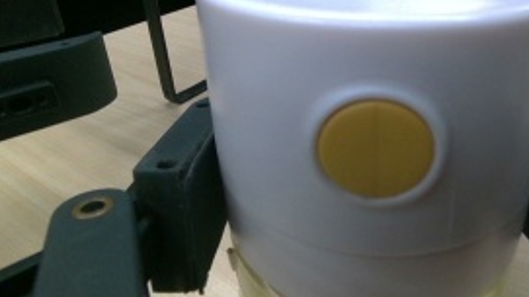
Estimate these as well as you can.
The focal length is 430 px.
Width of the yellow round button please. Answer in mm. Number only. 15
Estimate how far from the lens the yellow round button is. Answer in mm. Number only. 55
